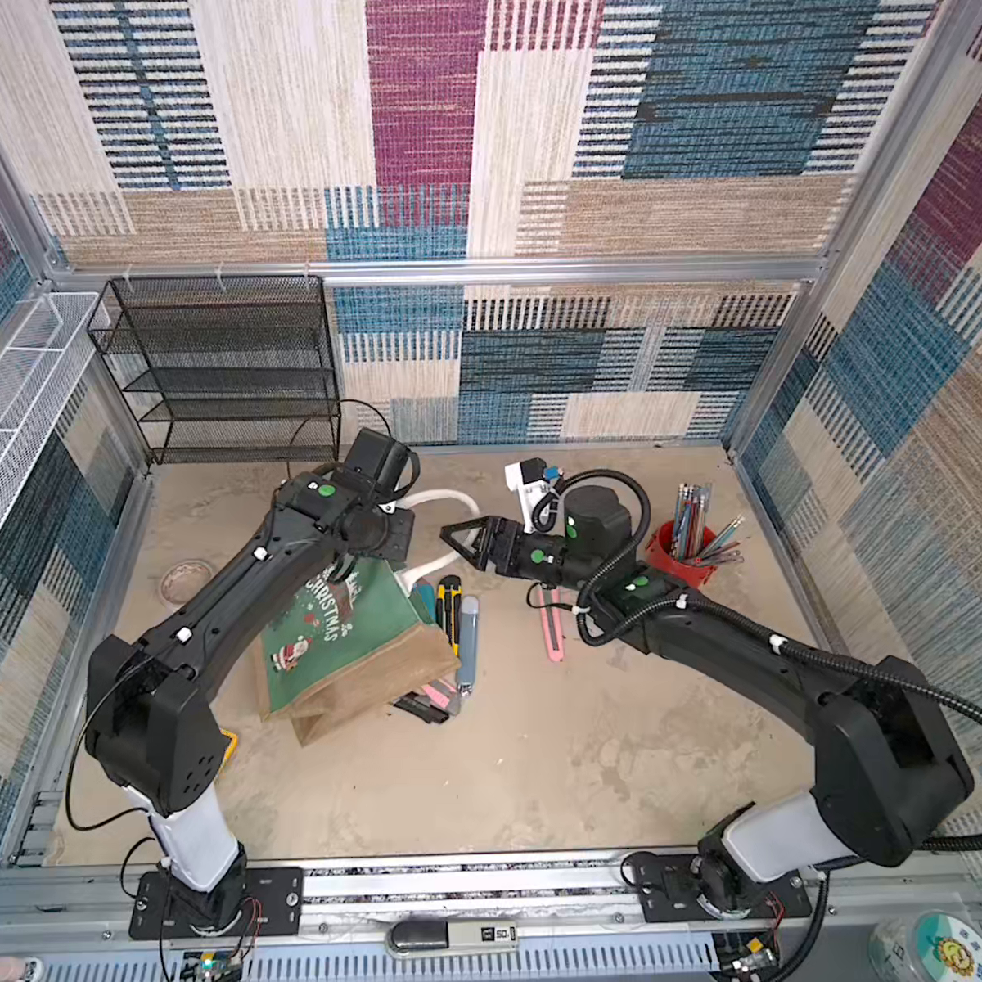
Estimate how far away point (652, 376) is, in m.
1.155
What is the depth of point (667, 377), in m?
1.161
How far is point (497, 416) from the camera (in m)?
1.221
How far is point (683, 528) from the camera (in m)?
0.957
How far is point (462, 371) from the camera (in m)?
1.143
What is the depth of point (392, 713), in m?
0.897
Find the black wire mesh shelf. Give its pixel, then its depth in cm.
(198, 367), 112.5 cm
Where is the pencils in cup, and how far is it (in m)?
(691, 502), 0.948 m
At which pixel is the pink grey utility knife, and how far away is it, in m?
(451, 700), 0.899 m
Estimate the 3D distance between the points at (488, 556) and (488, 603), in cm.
30.0
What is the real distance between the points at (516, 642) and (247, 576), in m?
0.560
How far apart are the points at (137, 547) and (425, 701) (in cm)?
59.8
